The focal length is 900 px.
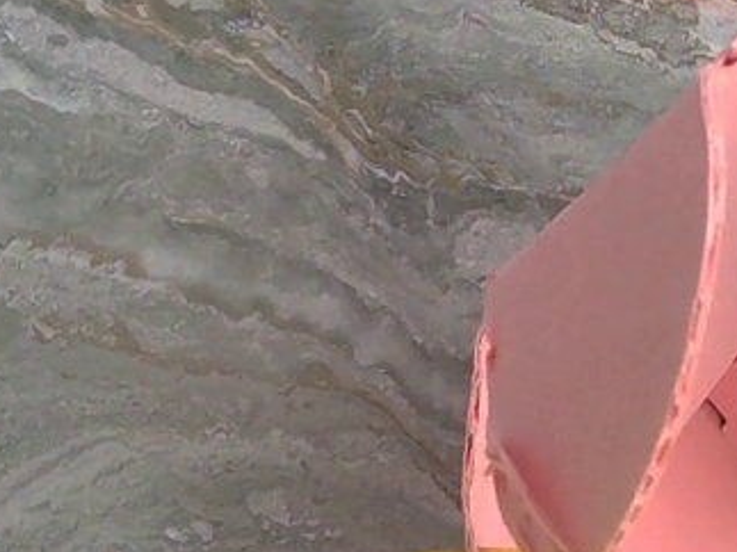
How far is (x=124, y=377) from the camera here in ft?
0.669

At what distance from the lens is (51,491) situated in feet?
0.616

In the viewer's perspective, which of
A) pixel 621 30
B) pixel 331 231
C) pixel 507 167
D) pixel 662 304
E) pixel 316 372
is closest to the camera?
pixel 662 304

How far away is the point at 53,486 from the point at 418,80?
0.525 ft

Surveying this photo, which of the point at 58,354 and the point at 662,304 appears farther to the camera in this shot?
the point at 58,354

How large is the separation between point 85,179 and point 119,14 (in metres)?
0.053

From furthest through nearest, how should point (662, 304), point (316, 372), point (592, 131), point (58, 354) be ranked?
point (592, 131), point (316, 372), point (58, 354), point (662, 304)

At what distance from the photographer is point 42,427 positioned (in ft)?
0.632

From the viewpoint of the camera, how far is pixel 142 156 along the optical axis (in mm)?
230

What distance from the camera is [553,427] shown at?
85mm

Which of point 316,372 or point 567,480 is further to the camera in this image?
point 316,372

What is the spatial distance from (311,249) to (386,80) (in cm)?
6.8

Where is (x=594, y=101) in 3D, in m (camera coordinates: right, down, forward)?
(0.080, -0.062, 0.313)

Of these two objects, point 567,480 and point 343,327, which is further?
point 343,327

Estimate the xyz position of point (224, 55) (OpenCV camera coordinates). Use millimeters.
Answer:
(-40, -61, 254)

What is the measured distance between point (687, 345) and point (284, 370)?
15.7 centimetres

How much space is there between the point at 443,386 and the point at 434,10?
13.3cm

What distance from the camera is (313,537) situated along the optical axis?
205 mm

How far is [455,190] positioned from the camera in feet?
0.877

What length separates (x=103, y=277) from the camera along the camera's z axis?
0.696 feet

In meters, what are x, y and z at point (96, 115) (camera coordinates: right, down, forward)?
(-0.067, -0.040, 0.230)

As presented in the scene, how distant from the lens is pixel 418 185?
262 millimetres
